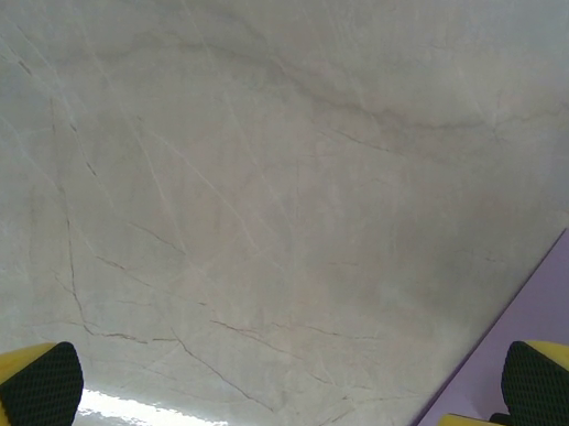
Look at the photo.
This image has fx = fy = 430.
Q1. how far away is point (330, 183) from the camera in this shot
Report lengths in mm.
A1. About 195 mm

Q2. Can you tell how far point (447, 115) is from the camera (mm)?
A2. About 214 mm

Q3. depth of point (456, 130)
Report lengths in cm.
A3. About 21.8 cm

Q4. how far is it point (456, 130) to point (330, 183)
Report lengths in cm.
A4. About 7.6 cm

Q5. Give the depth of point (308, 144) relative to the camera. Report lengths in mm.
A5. About 188 mm

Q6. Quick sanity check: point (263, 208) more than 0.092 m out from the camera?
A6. Yes

